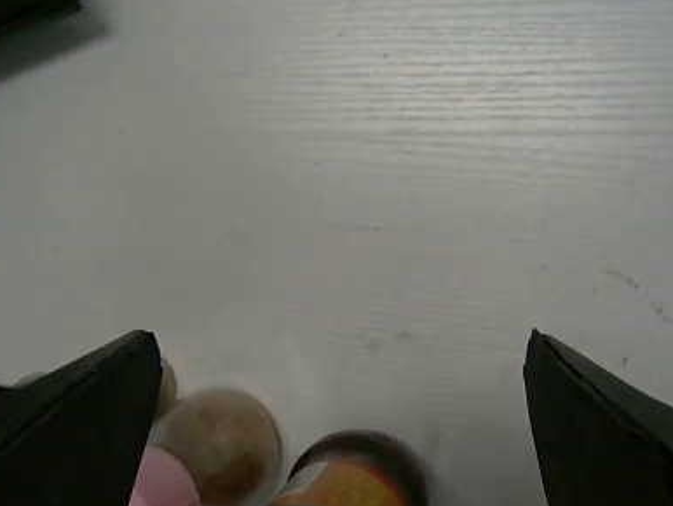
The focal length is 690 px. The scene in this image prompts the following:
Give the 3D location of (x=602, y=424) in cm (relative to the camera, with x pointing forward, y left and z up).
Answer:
(9.8, -3.9, -2.5)

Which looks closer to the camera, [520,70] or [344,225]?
[520,70]

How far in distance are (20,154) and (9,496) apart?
0.322 metres

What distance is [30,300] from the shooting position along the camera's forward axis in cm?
37.4

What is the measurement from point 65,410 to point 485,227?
0.236 m

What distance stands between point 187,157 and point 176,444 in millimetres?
143

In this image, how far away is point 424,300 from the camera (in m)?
0.319

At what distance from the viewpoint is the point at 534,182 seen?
0.998 feet

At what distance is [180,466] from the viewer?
0.266 m

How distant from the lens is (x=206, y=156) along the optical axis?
0.345 metres

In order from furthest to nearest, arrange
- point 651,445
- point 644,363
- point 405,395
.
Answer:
point 405,395 → point 644,363 → point 651,445

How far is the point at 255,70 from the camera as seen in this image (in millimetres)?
337

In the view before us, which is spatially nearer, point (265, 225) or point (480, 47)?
point (480, 47)

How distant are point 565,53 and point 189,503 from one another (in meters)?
0.245

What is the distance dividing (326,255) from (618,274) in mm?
134

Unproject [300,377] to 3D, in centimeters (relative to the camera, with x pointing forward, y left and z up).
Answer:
(33.6, 1.7, -6.1)

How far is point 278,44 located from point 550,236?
158 millimetres

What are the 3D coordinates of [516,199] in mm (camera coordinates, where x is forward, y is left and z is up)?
(306, -82, 24)

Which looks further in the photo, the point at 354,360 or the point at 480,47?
the point at 354,360

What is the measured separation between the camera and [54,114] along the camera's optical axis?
14.44 inches

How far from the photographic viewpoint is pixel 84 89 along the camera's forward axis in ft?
1.187

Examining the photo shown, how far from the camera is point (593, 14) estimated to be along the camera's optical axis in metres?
0.295

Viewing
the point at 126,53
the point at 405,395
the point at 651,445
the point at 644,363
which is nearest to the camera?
the point at 651,445
